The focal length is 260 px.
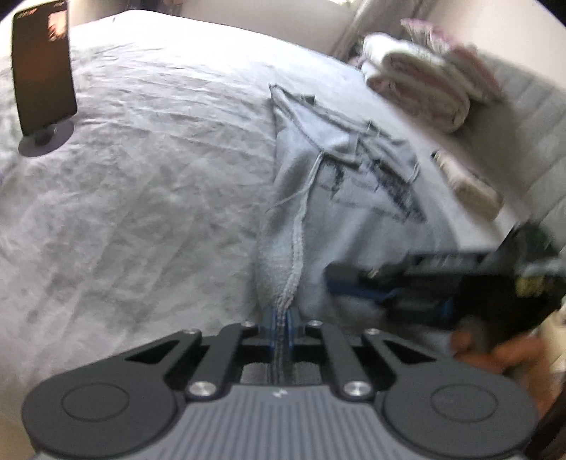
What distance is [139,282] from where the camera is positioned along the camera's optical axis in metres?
0.175

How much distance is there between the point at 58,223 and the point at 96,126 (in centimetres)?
16.6

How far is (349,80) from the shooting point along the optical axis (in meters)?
0.891

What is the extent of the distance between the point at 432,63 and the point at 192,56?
3.206 feet

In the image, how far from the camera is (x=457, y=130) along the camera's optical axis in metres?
0.962

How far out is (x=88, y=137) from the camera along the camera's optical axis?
240 millimetres

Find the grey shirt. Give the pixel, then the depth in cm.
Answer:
[354,198], 32.6 cm

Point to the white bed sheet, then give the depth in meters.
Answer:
[142, 177], 0.233 meters

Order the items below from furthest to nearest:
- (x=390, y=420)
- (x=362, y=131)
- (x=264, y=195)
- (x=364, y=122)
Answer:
1. (x=364, y=122)
2. (x=362, y=131)
3. (x=264, y=195)
4. (x=390, y=420)

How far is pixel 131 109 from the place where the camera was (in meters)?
0.299

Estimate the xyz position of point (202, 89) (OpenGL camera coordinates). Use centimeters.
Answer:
(-13.6, 29.0, -40.0)

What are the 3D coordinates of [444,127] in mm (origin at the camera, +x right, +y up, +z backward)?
(748, 556, -928)

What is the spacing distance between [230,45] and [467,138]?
1.081 meters

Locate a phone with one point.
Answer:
(42,71)

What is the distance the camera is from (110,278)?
0.167 metres

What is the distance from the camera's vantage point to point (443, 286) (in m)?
0.157

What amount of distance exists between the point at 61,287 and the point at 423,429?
0.217 m

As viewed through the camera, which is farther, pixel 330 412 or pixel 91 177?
pixel 91 177

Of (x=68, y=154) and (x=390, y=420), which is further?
(x=68, y=154)

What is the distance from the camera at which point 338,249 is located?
25.9 cm
